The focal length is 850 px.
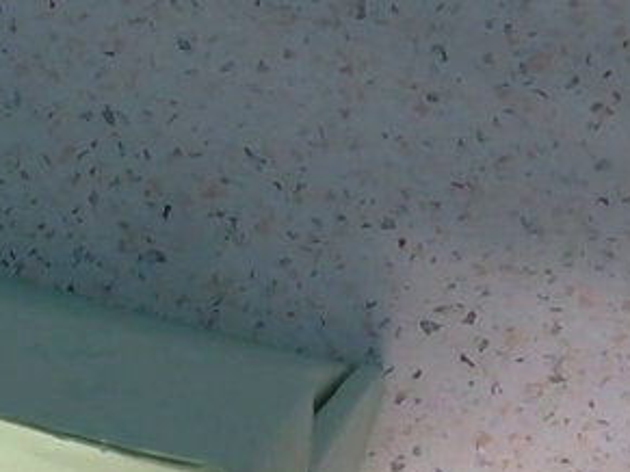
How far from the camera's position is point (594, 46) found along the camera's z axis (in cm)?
20.4

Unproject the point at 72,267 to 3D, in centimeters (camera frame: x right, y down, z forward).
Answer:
(-6.4, 0.8, 21.9)

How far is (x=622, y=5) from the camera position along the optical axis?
0.670ft

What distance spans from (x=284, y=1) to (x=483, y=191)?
68 mm

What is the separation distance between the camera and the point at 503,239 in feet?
0.670

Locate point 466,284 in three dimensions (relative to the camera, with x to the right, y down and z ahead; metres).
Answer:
(0.036, 0.012, 0.204)

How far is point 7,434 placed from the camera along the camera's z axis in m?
0.101

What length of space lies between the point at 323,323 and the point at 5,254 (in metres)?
0.087

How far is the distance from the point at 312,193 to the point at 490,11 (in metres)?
0.060

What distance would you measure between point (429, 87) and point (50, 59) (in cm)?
9.8

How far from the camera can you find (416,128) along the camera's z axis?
0.685 ft

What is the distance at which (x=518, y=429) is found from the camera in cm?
20.0

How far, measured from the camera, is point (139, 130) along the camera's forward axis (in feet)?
0.719

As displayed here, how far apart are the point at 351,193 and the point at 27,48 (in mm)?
95

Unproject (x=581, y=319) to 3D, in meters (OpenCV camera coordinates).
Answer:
(0.062, 0.020, 0.200)

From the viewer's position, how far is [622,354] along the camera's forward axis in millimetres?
198

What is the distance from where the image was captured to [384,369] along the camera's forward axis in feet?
0.675

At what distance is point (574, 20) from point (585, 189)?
0.039 metres
